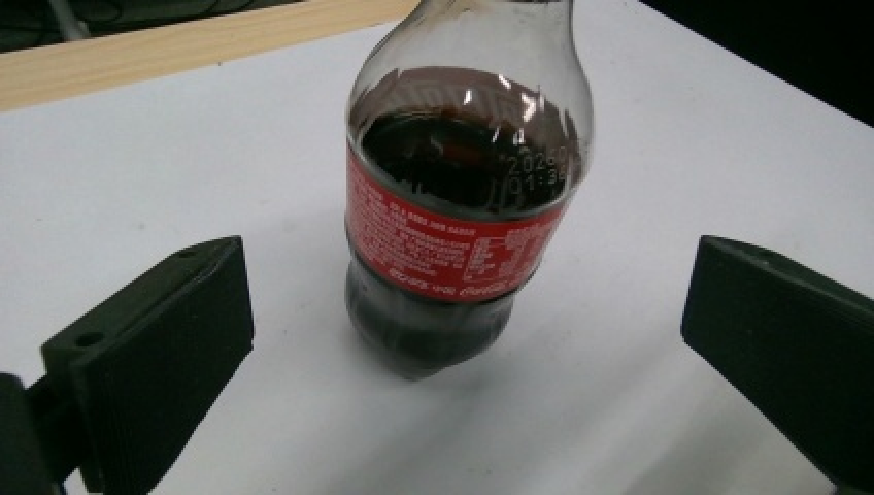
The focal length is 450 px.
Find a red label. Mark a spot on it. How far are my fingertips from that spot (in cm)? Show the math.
Where the fingertips would meet: at (477, 273), depth ≈ 11.2 cm
Red label: at (456, 260), depth ≈ 10.6 cm
Forward = object depth - fingertip depth = 10.6 - 11.2 = -0.6 cm
Right of the fingertips ≈ -0.6 cm
Down from the fingertips ≈ -0.3 cm
Distance = √(forward² + right² + down²) = √((-0.6)² + (-0.6)² + (-0.3)²) = 0.9 cm
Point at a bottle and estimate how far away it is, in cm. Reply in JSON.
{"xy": [454, 205], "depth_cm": 9.6}
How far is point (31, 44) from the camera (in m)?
1.150
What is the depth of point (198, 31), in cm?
32.0
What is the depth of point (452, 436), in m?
0.157
